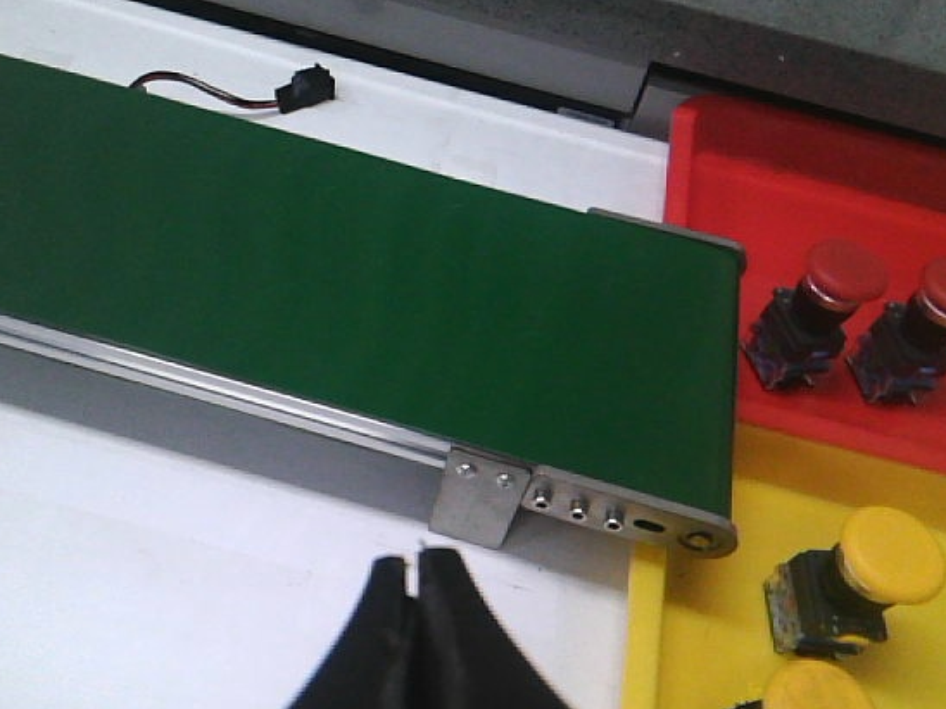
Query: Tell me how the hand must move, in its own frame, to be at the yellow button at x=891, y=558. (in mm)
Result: 173 mm to the right, then 95 mm down, then 167 mm forward.
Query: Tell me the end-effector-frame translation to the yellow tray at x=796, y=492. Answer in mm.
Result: 184 mm to the right, then 119 mm down, then 264 mm forward.
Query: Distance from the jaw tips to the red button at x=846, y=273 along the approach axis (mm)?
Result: 284 mm.
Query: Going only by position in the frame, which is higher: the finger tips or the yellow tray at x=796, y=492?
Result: The yellow tray at x=796, y=492.
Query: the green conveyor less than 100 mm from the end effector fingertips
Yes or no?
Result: No.
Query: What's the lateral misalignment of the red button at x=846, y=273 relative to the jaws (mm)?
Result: 200 mm to the right.
